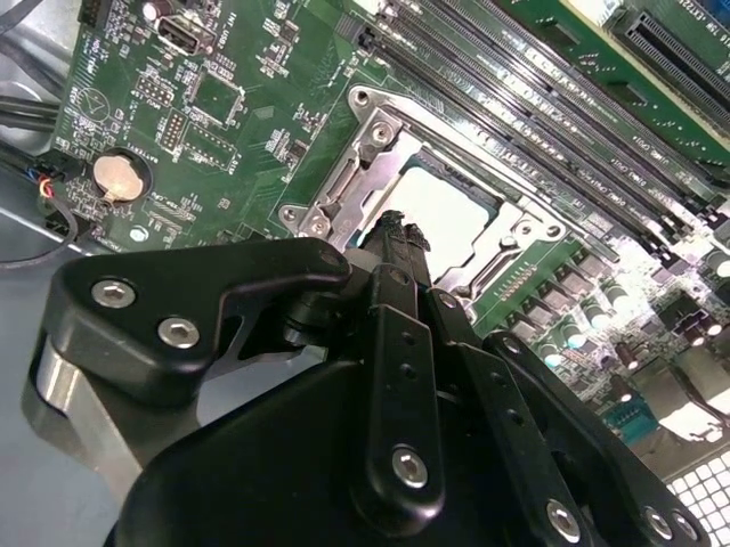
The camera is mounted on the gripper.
Next, the distance between the round coin battery at (115, 176) and the cpu cover at (365, 141). Answer in millimetres.
Answer: 101 mm.
Need the closer of the spot at pixel (371, 235) and the spot at pixel (98, 431) to the camera.
Answer: The spot at pixel (98, 431).
In this picture, how far from the camera is the round coin battery at (115, 176) (millimetres)?
Answer: 180 mm.
